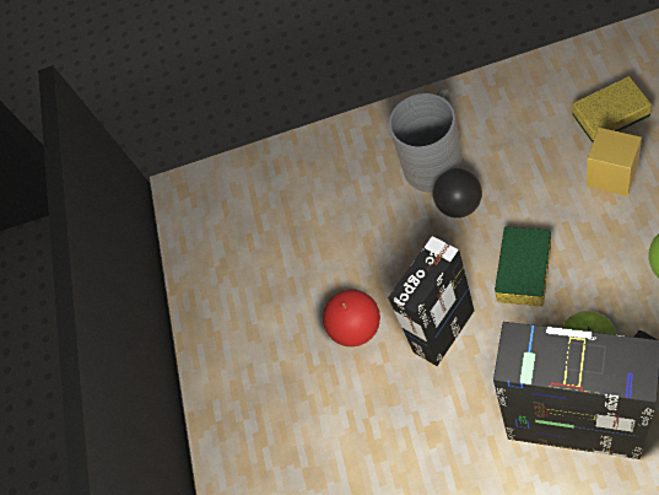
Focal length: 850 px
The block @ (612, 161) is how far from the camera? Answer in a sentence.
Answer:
The depth of the block @ (612, 161) is 105.8 centimetres.
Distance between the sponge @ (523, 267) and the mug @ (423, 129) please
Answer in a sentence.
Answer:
The vector from the sponge @ (523, 267) to the mug @ (423, 129) has a length of 26.1 centimetres.
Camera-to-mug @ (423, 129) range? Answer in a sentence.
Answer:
From where the picture was taken, the mug @ (423, 129) is about 119.7 centimetres away.
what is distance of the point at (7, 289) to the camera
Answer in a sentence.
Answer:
The distance from the camera to the point at (7, 289) is 220.2 centimetres.
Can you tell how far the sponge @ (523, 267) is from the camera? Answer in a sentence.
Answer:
The range from the camera to the sponge @ (523, 267) is 105.7 centimetres.
